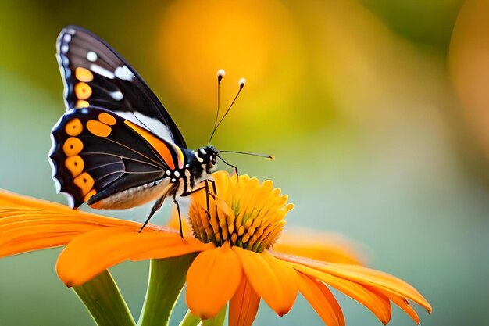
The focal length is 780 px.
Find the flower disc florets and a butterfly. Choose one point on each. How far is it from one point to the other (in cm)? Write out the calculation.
Flower disc florets: at (239, 213), depth ≈ 14.8 cm
Butterfly: at (118, 134), depth ≈ 15.3 cm
Offset across the image ≈ 2.8 cm
Depth offset = 15.3 - 14.8 = 0.5 cm
Distance = √(offset across the image² + depth offset²) = √(2.8² + 0.5²) = 2.8 cm
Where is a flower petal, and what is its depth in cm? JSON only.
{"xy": [364, 278], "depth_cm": 13.8}
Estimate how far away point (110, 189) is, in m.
0.15
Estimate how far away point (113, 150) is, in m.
0.15
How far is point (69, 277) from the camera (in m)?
0.12
